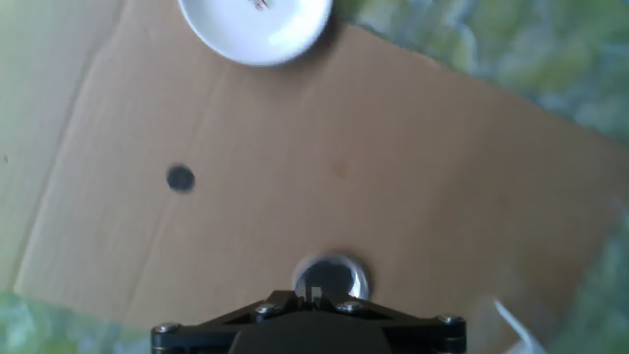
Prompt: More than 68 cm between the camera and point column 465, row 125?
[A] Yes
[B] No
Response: [B] No

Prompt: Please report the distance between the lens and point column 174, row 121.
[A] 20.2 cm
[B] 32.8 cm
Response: [B] 32.8 cm

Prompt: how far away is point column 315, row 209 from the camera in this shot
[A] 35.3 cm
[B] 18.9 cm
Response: [A] 35.3 cm

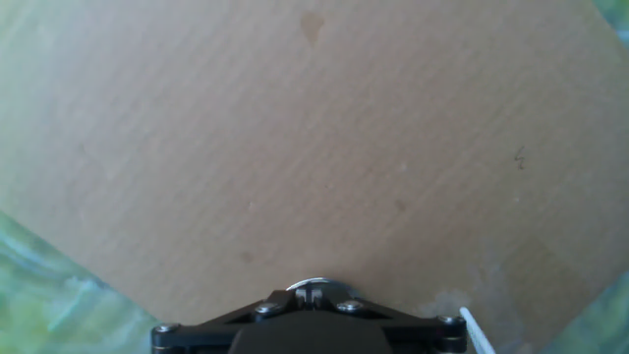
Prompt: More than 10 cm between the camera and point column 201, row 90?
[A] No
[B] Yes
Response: [B] Yes

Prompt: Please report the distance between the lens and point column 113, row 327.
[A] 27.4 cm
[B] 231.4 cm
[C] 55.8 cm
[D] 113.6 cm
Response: [A] 27.4 cm

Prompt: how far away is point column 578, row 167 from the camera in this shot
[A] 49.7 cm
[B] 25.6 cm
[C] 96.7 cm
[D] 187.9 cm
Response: [B] 25.6 cm

